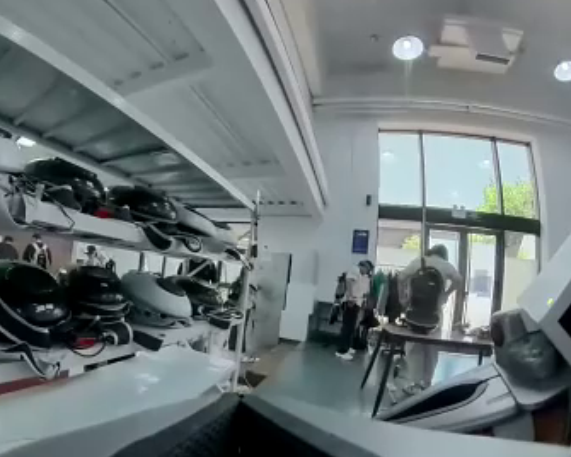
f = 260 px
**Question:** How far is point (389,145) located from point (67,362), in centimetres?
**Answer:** ~566.4 centimetres.

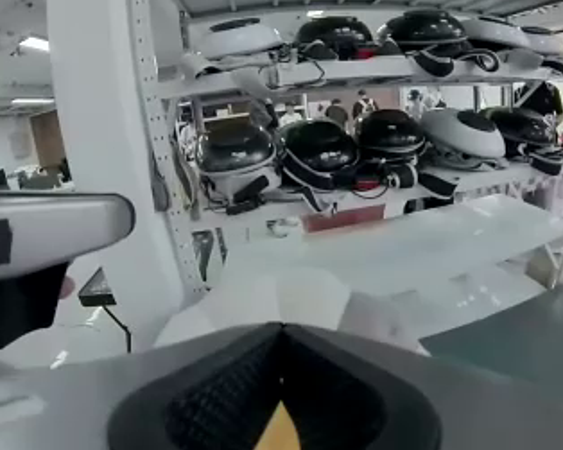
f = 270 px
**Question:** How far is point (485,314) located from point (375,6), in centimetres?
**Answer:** ~169.2 centimetres.

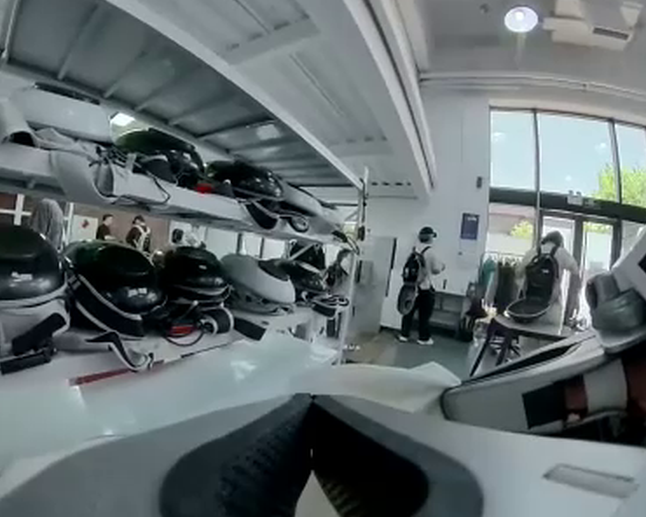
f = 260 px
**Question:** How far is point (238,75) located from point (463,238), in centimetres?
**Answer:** ~425.6 centimetres.

